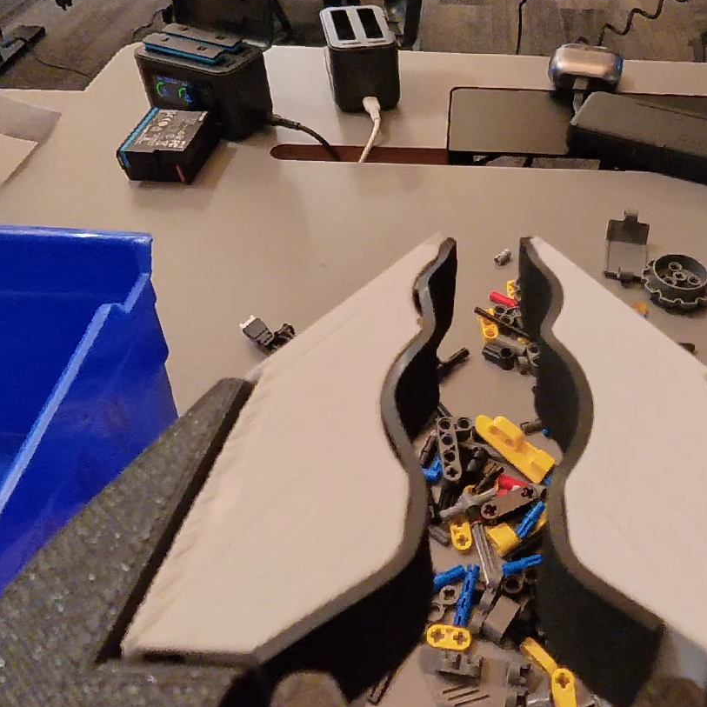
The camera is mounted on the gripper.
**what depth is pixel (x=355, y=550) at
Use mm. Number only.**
75

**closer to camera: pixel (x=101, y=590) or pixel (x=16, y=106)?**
pixel (x=101, y=590)

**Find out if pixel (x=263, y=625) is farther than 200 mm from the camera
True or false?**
false

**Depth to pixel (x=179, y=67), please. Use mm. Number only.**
473

